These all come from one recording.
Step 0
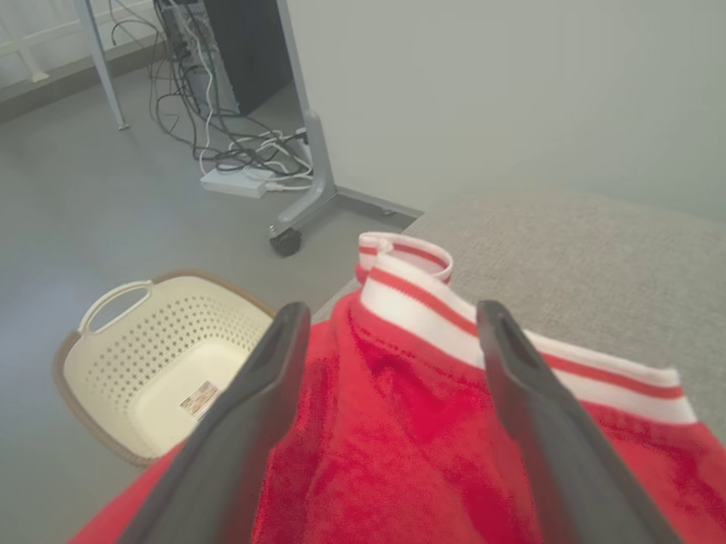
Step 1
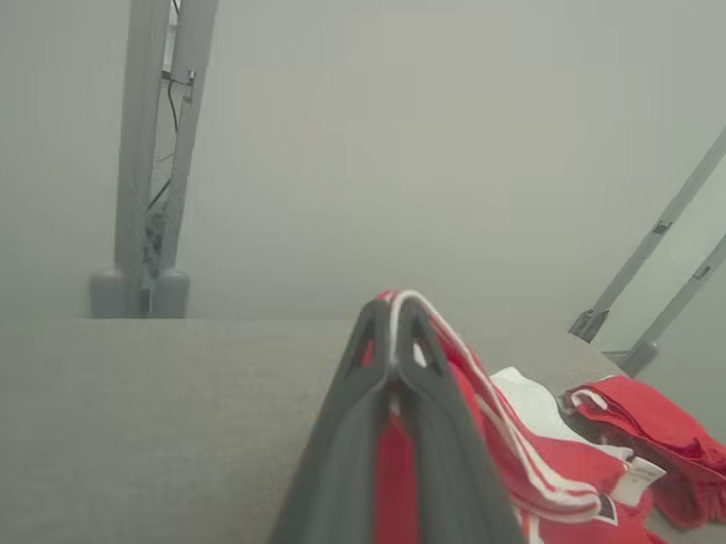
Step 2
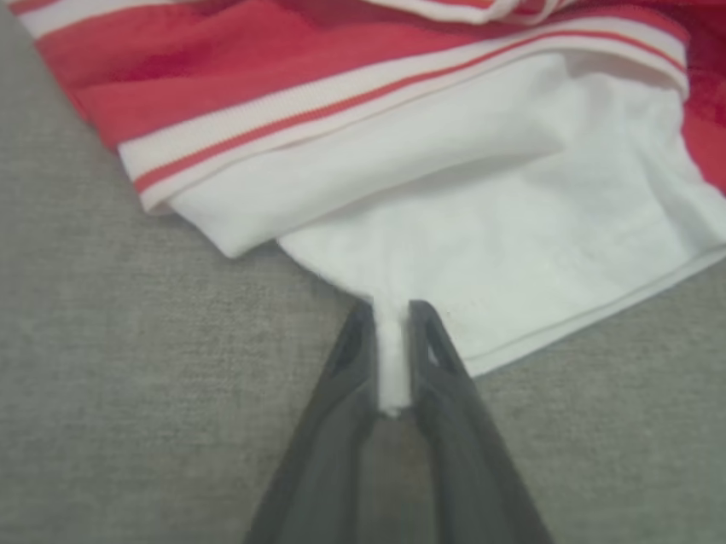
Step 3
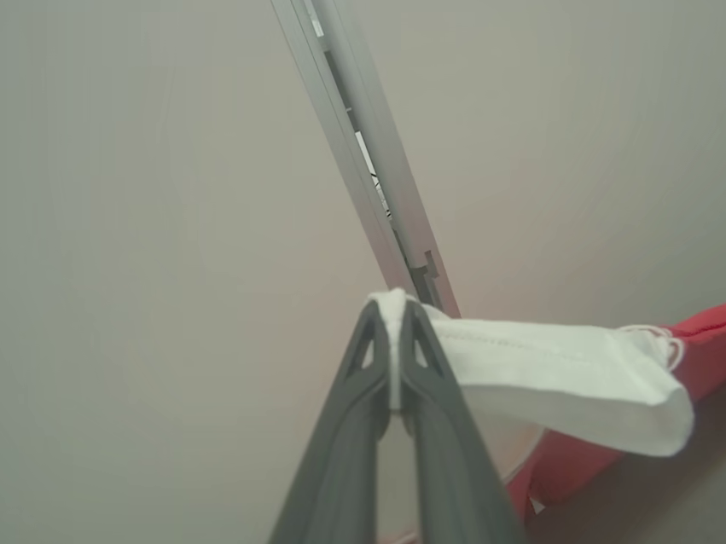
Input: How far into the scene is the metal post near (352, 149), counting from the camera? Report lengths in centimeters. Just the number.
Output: 43.2
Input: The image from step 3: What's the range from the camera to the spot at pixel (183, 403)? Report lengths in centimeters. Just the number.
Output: 42.4
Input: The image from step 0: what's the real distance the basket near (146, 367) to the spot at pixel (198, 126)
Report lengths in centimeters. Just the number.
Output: 101.3
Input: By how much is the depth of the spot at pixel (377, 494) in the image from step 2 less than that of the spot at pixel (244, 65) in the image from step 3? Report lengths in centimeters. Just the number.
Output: 30.6
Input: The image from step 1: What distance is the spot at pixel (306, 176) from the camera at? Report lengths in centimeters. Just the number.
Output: 59.0
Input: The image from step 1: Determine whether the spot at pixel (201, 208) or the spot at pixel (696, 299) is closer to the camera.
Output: spot at pixel (201, 208)
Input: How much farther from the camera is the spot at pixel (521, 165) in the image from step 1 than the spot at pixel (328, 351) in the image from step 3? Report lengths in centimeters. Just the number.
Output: 23.7
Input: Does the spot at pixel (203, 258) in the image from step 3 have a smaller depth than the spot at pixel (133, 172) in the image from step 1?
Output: Yes.
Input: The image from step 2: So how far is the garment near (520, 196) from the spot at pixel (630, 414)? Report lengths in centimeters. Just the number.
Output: 5.6
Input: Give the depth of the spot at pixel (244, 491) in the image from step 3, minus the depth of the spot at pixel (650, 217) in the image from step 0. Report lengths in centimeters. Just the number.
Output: 16.0
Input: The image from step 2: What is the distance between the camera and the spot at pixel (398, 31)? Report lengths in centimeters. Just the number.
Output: 11.4
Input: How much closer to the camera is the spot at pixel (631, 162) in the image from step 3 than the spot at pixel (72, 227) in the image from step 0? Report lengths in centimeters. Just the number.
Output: 56.7
